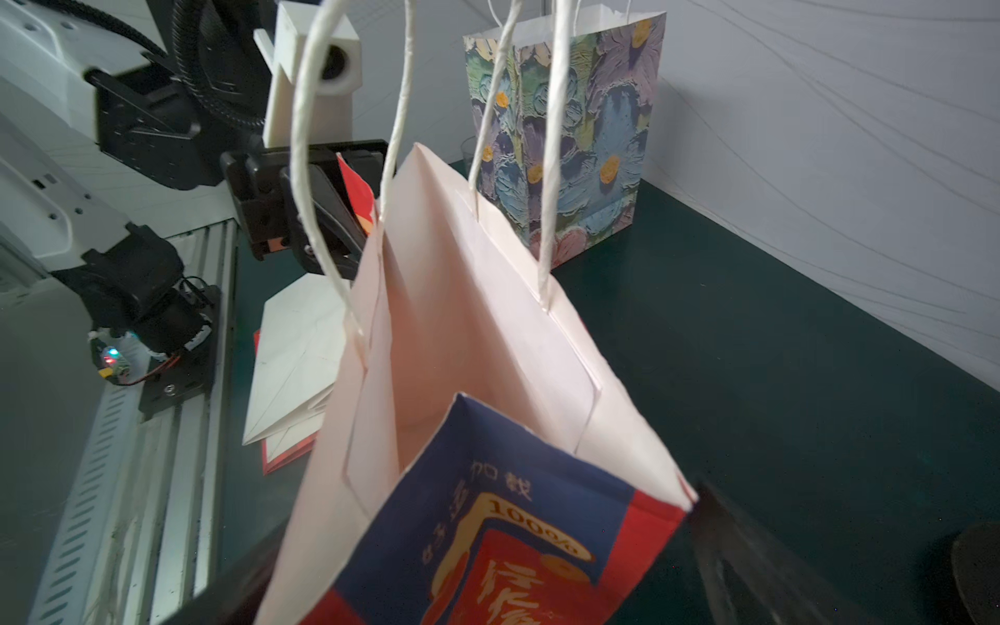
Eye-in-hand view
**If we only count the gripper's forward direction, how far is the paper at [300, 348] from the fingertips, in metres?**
0.285 m

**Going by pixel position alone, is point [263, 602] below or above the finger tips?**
below

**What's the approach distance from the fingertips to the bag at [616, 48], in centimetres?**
40.1 cm

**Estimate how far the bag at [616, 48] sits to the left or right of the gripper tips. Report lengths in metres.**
right by 0.110 m

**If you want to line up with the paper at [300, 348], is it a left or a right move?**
left

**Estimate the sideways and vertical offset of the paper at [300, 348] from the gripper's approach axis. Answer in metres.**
left by 0.254 m and down by 0.140 m

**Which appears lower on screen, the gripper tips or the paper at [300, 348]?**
the gripper tips

